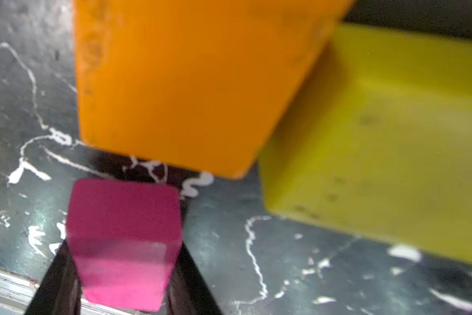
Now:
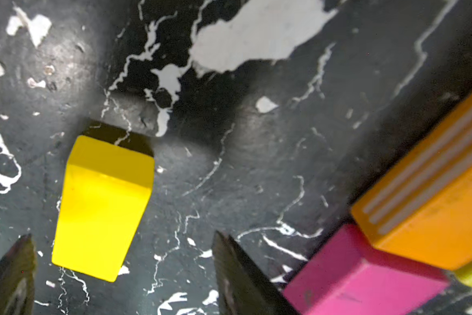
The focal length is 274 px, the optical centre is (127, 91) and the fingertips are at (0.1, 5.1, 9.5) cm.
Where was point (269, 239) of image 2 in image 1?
[54, 153]
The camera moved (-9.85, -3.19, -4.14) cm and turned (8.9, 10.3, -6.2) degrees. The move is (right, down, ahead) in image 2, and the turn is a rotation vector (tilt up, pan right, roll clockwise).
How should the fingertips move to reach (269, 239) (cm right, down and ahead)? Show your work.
In image 1: (54, 153)
Lens distortion: small
With the camera's turn undone = (54, 153) rotated by (-8.9, -10.3, 6.2) degrees = (-17, 194)
Shift in x = -17 - 269 = -286 px
Pixels from centre = -17 - 127 = -144 px
Depth = (focal length · move right - pixels from centre · move ahead) / shift = (274 · (-9.85) - (-144) · (-4.14)) / (-286) = (-2698.9 - 596.16) / (-286) = -3295.06 / (-286) = 11.5 cm
Right of the camera ≈ 6.0 cm
Down from the camera ≈ 5.8 cm
Offset = (right, down, depth) - fingertips = (6.0, 5.8, 11.5) - (0.1, 5.1, 9.5) = (5.9, 0.7, 2.0) cm
If I closed now, would that point be between the fingertips? no
